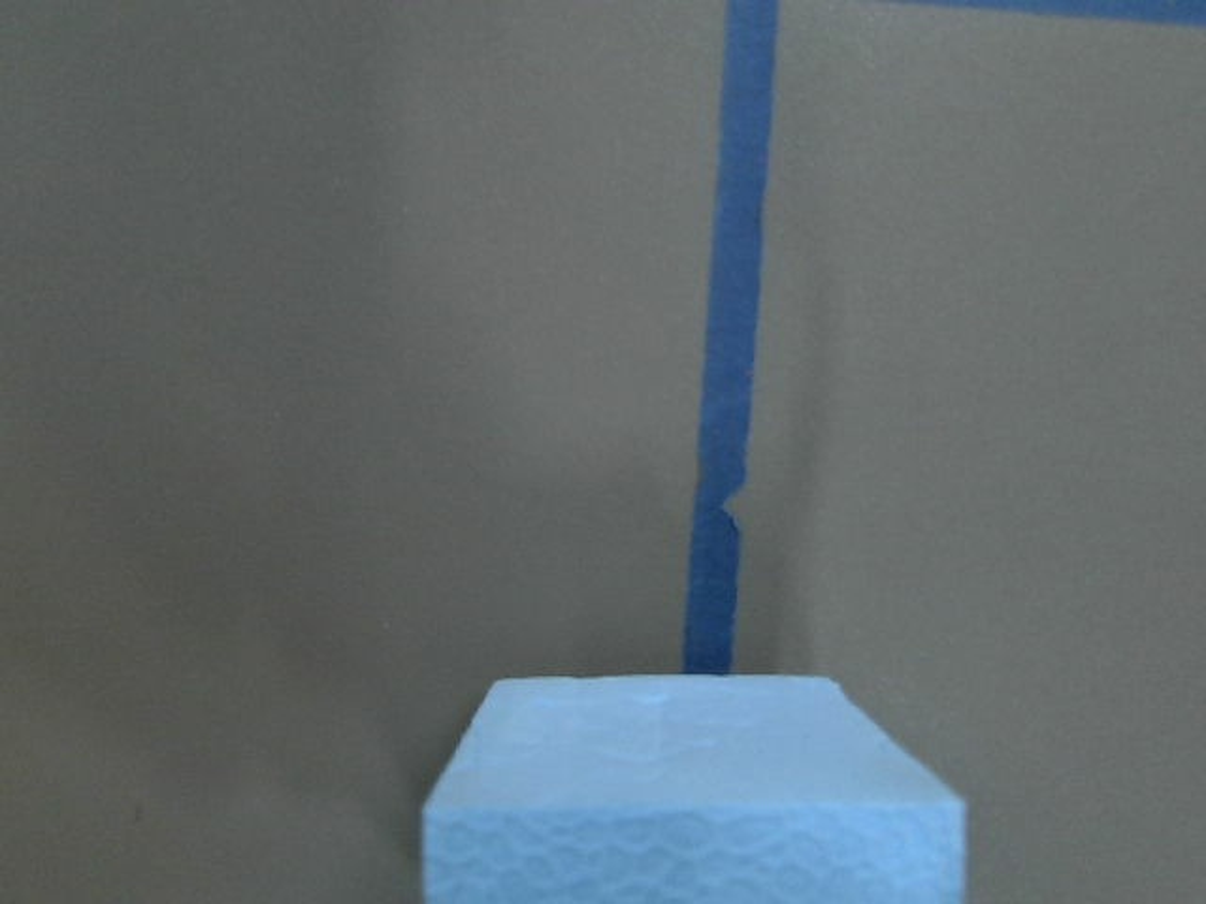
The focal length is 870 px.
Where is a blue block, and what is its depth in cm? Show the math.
Location: (692, 790)
Opposite edges: (434, 790), (948, 790)
Apparent span = 948 - 434 = 514 px
Actual span: about 6.2 cm
Distance from the camera = focal length * actual span / apparent span = 870 * 6.2 / 514 = 10.5 cm
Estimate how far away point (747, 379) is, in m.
0.171
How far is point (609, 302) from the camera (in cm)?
17.0
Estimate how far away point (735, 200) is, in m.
0.170
